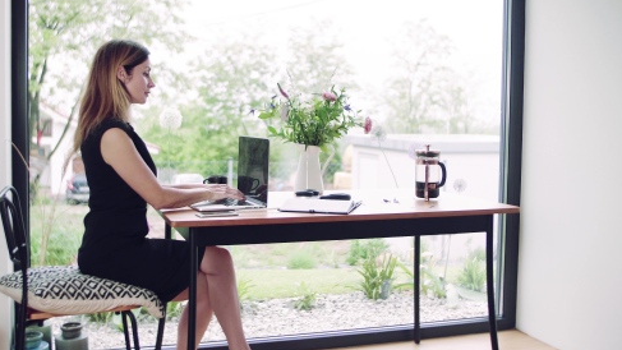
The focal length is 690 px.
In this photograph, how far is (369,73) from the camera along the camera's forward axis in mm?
3329

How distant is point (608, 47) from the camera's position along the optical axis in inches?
118

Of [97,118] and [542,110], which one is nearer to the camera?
[97,118]

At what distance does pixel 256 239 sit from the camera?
2.38 metres

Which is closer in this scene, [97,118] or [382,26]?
[97,118]

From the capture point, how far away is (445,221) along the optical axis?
2635 millimetres

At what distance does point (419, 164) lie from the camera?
2.91m

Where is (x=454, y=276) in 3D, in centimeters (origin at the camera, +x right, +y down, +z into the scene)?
(73, 52, 355)

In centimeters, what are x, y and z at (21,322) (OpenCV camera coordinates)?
(-89, 45, 211)

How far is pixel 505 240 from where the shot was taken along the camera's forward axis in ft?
11.8

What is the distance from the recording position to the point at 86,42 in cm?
289

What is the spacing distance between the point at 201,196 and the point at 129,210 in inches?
10.0

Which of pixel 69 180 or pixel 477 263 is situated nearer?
pixel 69 180

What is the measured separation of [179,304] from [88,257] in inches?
33.4

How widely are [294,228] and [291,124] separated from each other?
62cm

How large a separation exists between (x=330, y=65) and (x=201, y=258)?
129 centimetres

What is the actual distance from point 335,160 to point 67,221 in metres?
1.23

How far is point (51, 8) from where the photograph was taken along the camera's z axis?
285cm

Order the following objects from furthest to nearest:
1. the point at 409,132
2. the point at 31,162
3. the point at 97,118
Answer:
the point at 409,132 > the point at 31,162 > the point at 97,118

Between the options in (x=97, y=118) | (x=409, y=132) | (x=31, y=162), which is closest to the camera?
(x=97, y=118)

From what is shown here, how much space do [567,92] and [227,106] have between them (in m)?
1.58

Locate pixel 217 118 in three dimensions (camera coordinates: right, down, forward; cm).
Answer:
(-42, -26, 309)

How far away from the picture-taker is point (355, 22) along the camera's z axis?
3.28m
